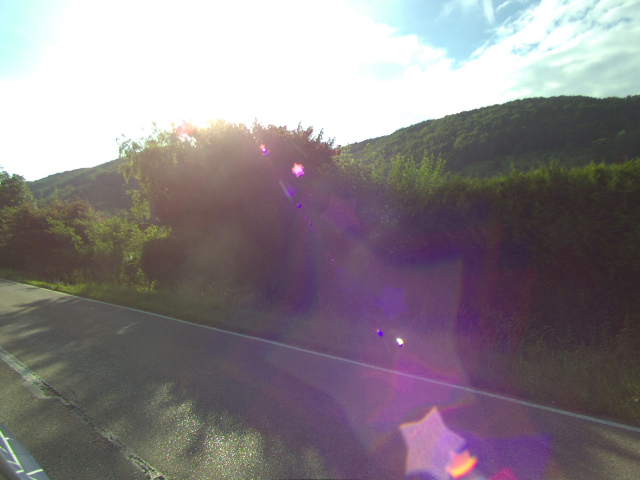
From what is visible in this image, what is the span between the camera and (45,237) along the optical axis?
76.6 feet

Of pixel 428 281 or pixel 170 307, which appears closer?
pixel 170 307

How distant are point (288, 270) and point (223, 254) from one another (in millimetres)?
2870

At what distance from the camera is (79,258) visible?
2084cm

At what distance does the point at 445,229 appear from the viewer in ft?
30.1

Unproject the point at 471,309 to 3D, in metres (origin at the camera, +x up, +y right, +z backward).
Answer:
(-1.53, 3.46, -9.12)

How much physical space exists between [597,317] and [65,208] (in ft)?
94.4

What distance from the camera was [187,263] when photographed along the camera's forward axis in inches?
557

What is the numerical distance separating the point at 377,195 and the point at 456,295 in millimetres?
3081

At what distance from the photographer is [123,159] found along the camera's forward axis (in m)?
22.4

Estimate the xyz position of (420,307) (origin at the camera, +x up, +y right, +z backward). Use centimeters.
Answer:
(-166, 254, -1009)

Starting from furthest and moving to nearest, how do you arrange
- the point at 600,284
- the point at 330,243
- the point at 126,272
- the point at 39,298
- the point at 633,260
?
the point at 126,272, the point at 39,298, the point at 330,243, the point at 600,284, the point at 633,260

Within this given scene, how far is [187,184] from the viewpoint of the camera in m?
14.7

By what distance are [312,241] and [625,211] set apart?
25.6 ft

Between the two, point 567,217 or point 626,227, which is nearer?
point 626,227

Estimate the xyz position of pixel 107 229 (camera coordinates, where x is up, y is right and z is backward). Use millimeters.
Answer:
(632, -12628, -23631)

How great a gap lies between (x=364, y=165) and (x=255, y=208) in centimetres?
460

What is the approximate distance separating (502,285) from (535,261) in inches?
33.4

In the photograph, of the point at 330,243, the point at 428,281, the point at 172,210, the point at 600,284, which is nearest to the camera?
the point at 600,284

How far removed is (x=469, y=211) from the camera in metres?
8.76

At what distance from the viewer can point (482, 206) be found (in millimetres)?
9104

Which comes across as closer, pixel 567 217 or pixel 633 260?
pixel 633 260

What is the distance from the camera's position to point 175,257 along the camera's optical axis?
1485 cm
